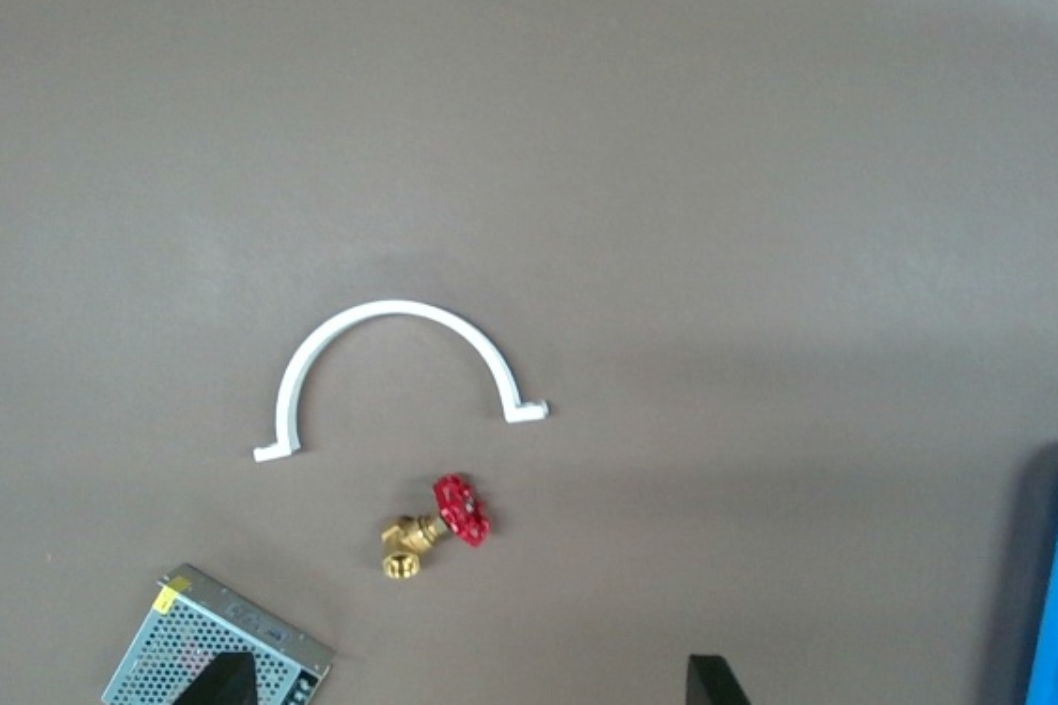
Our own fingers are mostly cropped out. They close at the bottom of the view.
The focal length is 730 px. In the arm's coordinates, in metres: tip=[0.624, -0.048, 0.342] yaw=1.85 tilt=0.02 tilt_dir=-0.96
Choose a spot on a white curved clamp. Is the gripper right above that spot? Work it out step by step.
White curved clamp: pixel (517, 410)
Where the gripper would land: (512, 461)
Error right in the image ≈ 0.006 m
Error up in the image ≈ 0.038 m
Image right, in the arm's axes = (cos(yaw), sin(yaw)) = (cos(1.85), sin(1.85)) = (-0.276, 0.961)
Image up, in the arm's axes = (-sin(yaw), cos(yaw)) = (-0.961, -0.276)
Move = error right × image right + error up × image up = 0.006 × (-0.276, 0.961) + 0.038 × (-0.961, -0.276) = (-0.038, -0.005) m
Goal = tip + move = (0.624, -0.048) + (-0.038, -0.005) = (0.586, -0.053) m
Length of the move = √((-0.038)² + (-0.005)²) = 0.038 m
Lined up (within 0.02 m)? 0.038 ≥ 0.02, so no
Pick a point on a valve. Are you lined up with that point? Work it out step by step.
Valve: pixel (408, 538)
Where the gripper would land: (512, 461)
Error right in the image ≈ -0.071 m
Error up in the image ≈ -0.046 m
Image right, in the arm's axes = (cos(yaw), sin(yaw)) = (cos(1.85), sin(1.85)) = (-0.276, 0.961)
Image up, in the arm's axes = (-sin(yaw), cos(yaw)) = (-0.961, -0.276)
Move = error right × image right + error up × image up = -0.071 × (-0.276, 0.961) + (-0.046) × (-0.961, -0.276) = (0.064, -0.056) m
Goal = tip + move = (0.624, -0.048) + (0.064, -0.056) = (0.688, -0.104) m
Length of the move = √(0.064² + (-0.056)²) = 0.085 m
Lined up (within 0.02 m)? 0.085 ≥ 0.02, so no
